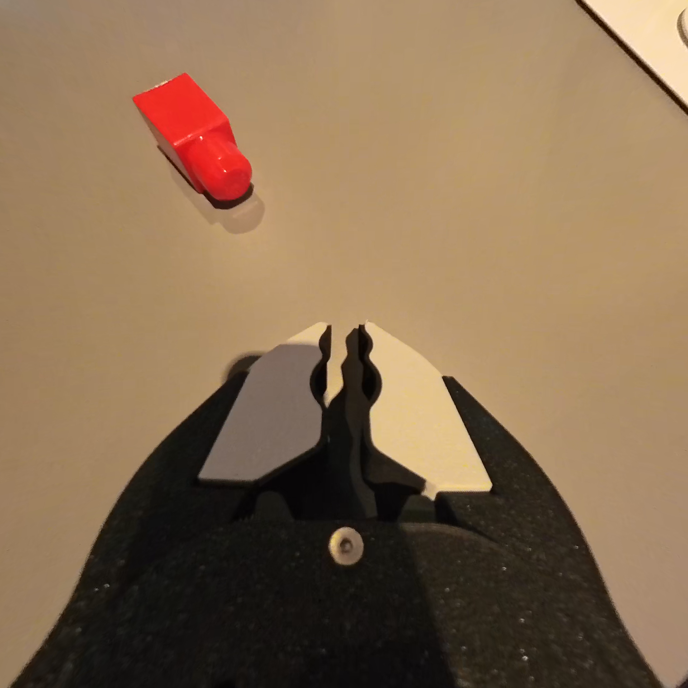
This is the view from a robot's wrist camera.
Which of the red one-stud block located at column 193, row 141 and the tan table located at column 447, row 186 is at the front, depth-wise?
The red one-stud block.
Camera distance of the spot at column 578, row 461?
0.145 meters.
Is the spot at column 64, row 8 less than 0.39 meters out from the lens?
Yes.
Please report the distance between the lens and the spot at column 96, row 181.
0.168 meters.
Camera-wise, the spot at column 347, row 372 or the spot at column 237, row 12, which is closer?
The spot at column 347, row 372.
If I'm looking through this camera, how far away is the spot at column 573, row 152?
0.196 meters.
